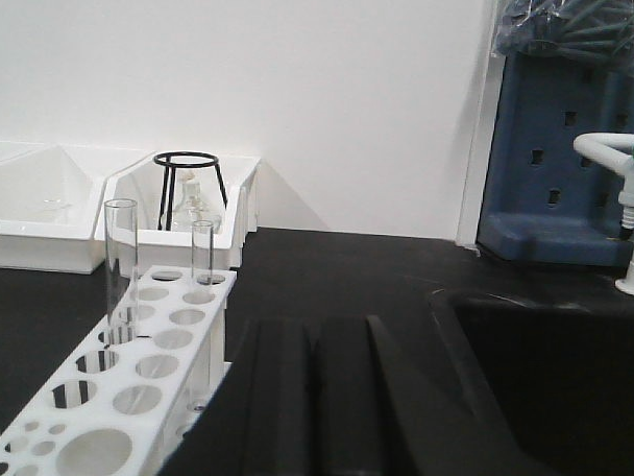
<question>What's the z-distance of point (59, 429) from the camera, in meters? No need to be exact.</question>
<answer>around 0.25 m</answer>
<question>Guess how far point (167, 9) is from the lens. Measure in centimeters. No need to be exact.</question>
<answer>around 72 cm</answer>
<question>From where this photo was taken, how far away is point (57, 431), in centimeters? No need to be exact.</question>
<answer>around 24 cm</answer>
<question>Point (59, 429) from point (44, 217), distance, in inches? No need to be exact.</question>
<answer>around 23 in</answer>
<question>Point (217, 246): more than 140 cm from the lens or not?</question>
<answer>no</answer>
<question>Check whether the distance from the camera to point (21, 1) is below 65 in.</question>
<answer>yes</answer>
